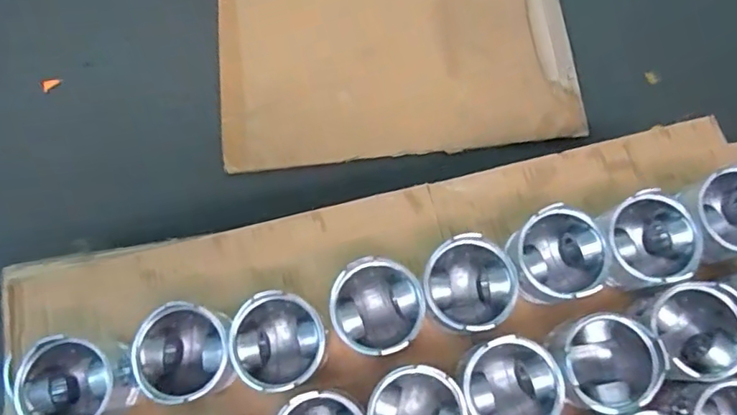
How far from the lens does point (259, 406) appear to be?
507 mm

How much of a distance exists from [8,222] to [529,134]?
800 millimetres

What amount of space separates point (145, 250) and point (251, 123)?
31.2cm

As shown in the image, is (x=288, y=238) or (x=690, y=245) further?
(x=288, y=238)

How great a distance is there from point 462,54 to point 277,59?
0.271 m

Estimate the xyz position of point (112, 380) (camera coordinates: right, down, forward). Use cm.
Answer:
(-20.6, 13.9, 45.6)

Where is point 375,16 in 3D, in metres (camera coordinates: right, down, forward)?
(0.010, -0.281, 0.832)

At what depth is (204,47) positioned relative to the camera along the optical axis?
3.053ft

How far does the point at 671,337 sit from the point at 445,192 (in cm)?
23.6

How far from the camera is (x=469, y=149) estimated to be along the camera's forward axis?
30.89 inches

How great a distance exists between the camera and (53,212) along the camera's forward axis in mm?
902

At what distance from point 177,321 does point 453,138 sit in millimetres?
450

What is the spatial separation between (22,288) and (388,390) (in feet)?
1.214

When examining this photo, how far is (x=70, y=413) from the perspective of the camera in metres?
0.479

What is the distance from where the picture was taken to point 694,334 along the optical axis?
49.0 cm

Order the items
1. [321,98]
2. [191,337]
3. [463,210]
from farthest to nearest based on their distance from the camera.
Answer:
[321,98] → [463,210] → [191,337]

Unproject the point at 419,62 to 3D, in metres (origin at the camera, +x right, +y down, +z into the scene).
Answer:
(0.074, -0.208, 0.814)

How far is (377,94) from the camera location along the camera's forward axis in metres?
0.808

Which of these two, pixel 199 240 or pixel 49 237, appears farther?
pixel 49 237

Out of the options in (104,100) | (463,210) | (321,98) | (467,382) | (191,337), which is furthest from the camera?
(104,100)

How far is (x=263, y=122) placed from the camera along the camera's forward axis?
814mm

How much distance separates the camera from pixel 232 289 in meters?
0.541

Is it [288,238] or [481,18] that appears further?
[481,18]
